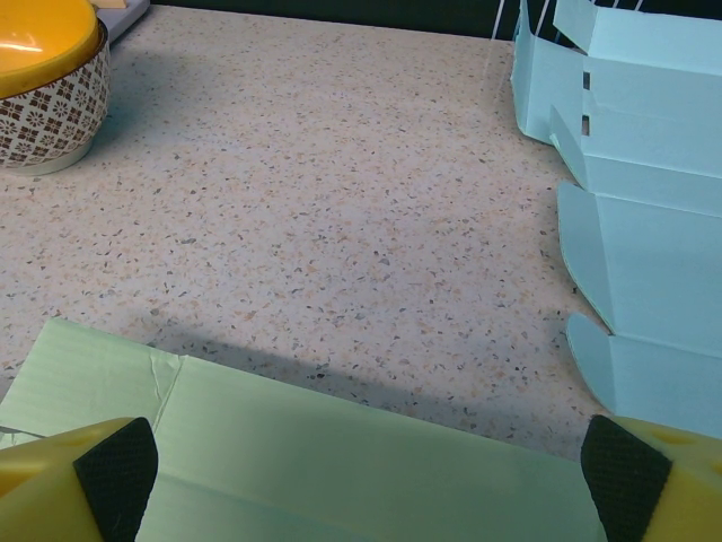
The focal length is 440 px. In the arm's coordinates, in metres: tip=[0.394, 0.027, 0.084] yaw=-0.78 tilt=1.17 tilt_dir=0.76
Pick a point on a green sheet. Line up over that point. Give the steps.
Green sheet: at (269, 460)
Going straight down, the gripper lands at: (358, 507)
Gap right in the image ≈ -0.030 m
Gap up in the image ≈ 0.014 m
Image right, in the arm's axes = (cos(yaw), sin(yaw)) = (cos(-0.78), sin(-0.78)) = (0.711, -0.703)
Image up, in the arm's axes = (-sin(yaw), cos(yaw)) = (0.703, 0.711)
Move = gap right * image right + gap up * image up = -0.030 * (0.711, -0.703) + 0.014 * (0.703, 0.711) = (-0.011, 0.031) m
Target = tip + move = (0.394, 0.027) + (-0.011, 0.031) = (0.383, 0.058) m
Distance to move = sqrt((-0.011)^2 + 0.031^2) = 0.033 m
Lined up before the move (within 0.02 m)? 0.033 >= 0.02, so no
